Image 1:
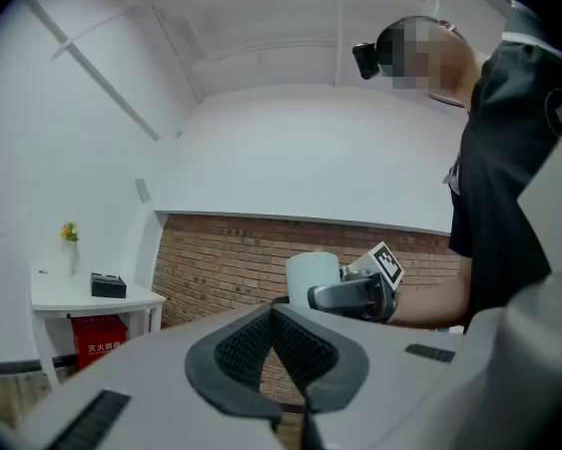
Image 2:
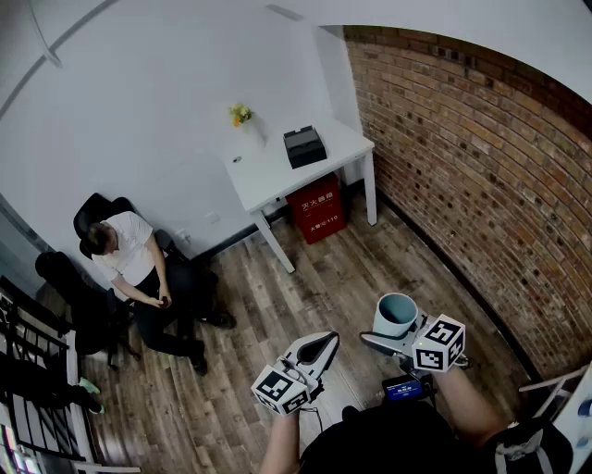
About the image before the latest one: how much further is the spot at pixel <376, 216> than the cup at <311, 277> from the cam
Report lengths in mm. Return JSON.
{"answer_mm": 687}
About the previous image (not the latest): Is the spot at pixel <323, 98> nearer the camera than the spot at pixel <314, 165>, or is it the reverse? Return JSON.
{"answer": "spot at pixel <314, 165>"}
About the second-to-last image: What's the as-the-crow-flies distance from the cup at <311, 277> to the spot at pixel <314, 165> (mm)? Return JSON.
{"answer_mm": 995}
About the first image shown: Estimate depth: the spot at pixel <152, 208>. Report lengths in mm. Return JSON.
{"answer_mm": 1097}
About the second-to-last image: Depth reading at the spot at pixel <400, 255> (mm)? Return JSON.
{"answer_mm": 916}
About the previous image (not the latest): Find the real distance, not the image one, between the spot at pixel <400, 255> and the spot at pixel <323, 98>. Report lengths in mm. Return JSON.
{"answer_mm": 1603}
